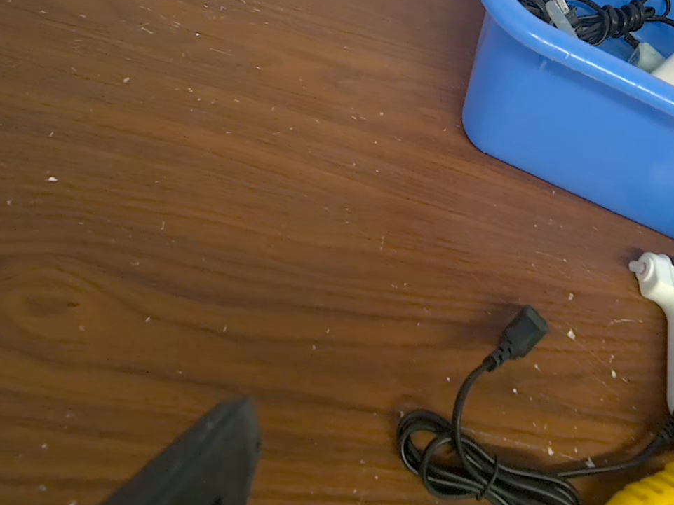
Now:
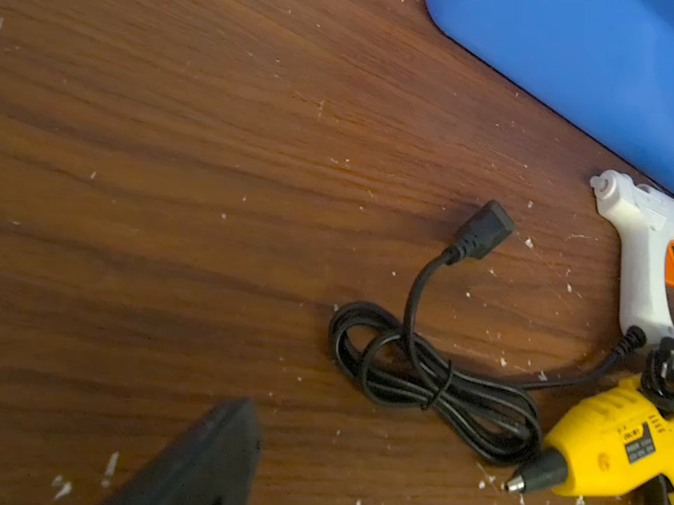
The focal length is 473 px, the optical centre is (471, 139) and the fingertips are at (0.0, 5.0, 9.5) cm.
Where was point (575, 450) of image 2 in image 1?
out of view
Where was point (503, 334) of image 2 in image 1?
[550, 425]
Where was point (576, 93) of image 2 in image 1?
[606, 186]
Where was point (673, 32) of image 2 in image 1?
out of view
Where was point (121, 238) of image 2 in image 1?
[245, 375]
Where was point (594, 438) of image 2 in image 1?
out of view
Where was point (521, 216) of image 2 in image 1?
[562, 309]
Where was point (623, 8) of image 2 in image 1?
[627, 123]
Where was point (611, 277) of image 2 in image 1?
[657, 358]
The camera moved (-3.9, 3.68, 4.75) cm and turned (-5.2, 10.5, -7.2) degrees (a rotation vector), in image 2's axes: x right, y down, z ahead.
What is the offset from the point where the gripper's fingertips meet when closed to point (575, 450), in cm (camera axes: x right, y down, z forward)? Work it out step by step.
Match in image 1: out of view, so can't triangulate
Estimated depth: about 19.0 cm
Right of the camera: about 4.2 cm
Down from the camera: about 11.7 cm
From the fingertips = (right, down, depth) - fingertips = (4.2, 11.7, 19.0) - (0.0, 5.0, 9.5) = (4.2, 6.7, 9.5) cm
Is that point where the fingertips would close? no
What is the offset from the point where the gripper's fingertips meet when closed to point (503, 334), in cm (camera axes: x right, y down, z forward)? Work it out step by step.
Match in image 1: (550, 425)
Lens distortion: small
Without the rotation = (550, 425) rotated by (5.2, -10.5, 7.2) degrees = (429, 369)
Parallax in x = 429 - 503 = -74 px
Pixels from centre = 429 - 471 = -42 px
Depth = (focal length * move right - pixels from centre * move ahead) / parallax = (473 * (-3.9) - (-42) * 4.75) / (-74) = (-1844.7 - (-199.5)) / (-74) = -1645.2 / (-74) = 22.2 cm
Right of the camera: about 1.5 cm
Down from the camera: about 8.5 cm
From the fingertips = (right, down, depth) - fingertips = (1.5, 8.5, 22.2) - (0.0, 5.0, 9.5) = (1.5, 3.5, 12.7) cm
Is that point where the fingertips would close? no
